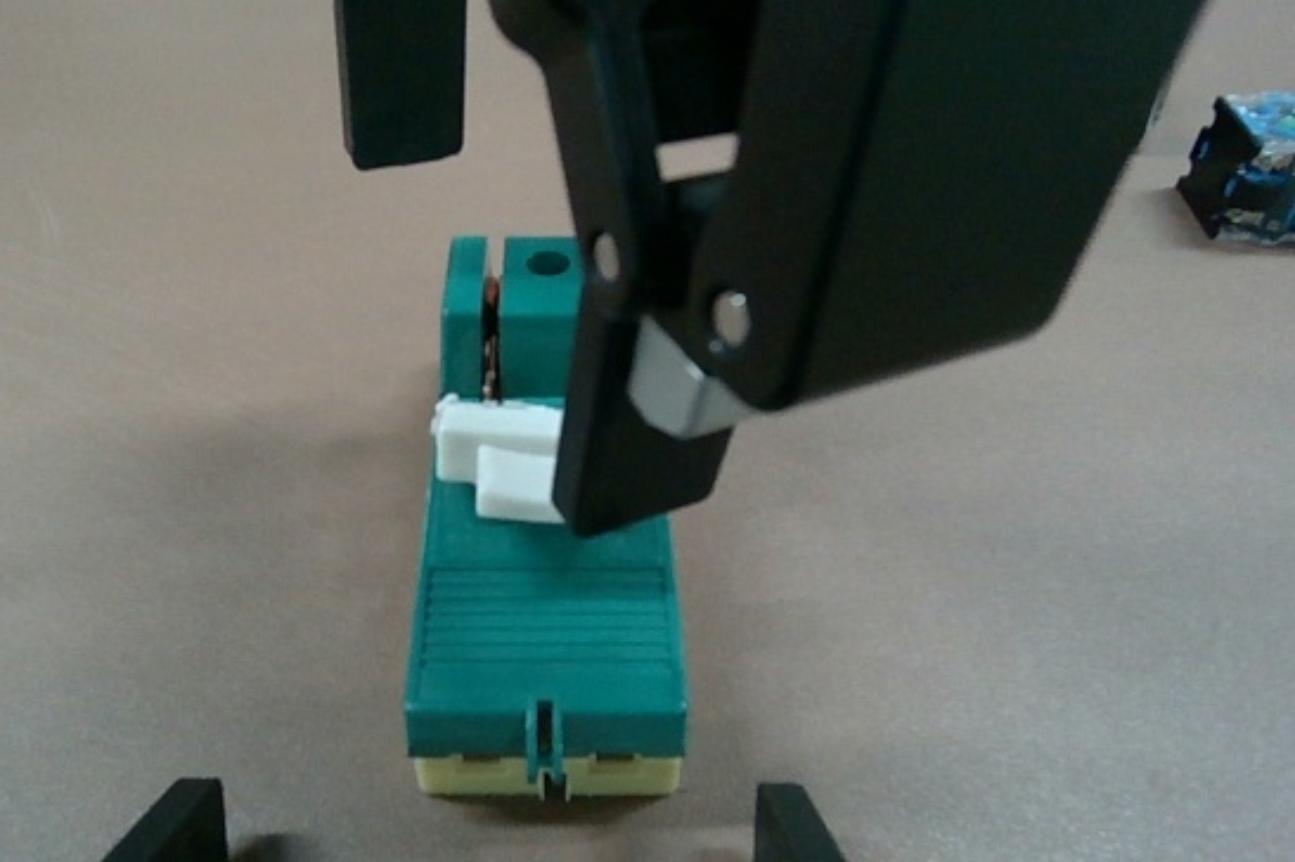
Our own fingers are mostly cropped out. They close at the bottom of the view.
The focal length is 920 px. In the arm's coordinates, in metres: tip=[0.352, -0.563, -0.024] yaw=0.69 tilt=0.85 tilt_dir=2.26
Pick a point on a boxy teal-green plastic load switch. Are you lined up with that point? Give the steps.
Boxy teal-green plastic load switch: pixel (545, 671)
Going straight down, the gripper lands at: (487, 840)
Gap right in the image ≈ 0.011 m
Gap up in the image ≈ 0.009 m
Image right, in the arm's axes = (cos(yaw), sin(yaw)) = (cos(0.69), sin(0.69)) = (0.771, 0.637)
Image up, in the arm's axes = (-sin(yaw), cos(yaw)) = (-0.637, 0.771)
Move = gap right * image right + gap up * image up = 0.011 * (0.771, 0.637) + 0.009 * (-0.637, 0.771) = (0.003, 0.014) m
New position = tip + move = (0.352, -0.563) + (0.003, 0.014) = (0.355, -0.549) m
Distance to move = sqrt(0.003^2 + 0.014^2) = 0.014 m
Lined up (within 0.02 m)? 0.014 < 0.02, so yes
